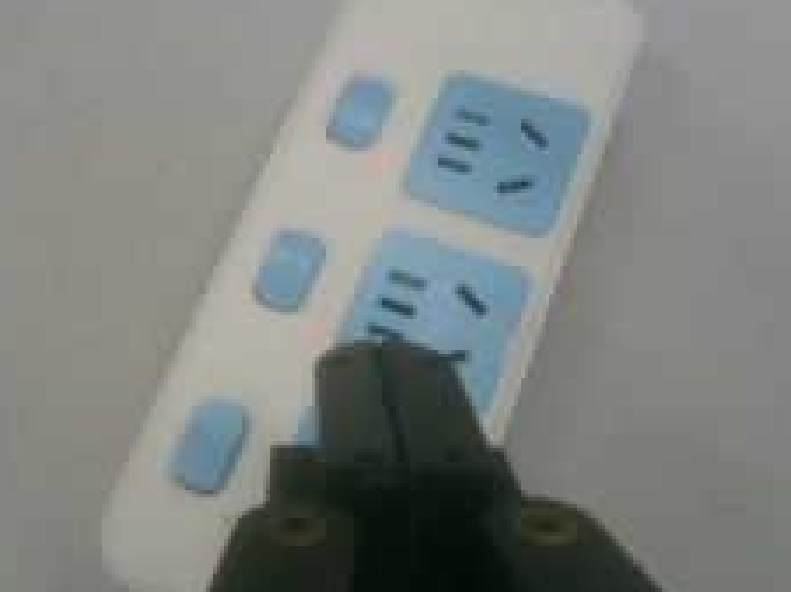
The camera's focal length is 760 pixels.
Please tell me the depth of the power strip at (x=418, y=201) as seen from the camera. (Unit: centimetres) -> 16.7 cm
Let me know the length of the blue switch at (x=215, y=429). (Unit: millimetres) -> 18 mm
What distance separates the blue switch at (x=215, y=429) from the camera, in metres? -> 0.158 m
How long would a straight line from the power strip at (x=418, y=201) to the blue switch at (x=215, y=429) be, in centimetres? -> 6.6 cm
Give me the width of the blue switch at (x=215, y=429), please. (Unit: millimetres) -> 12 mm
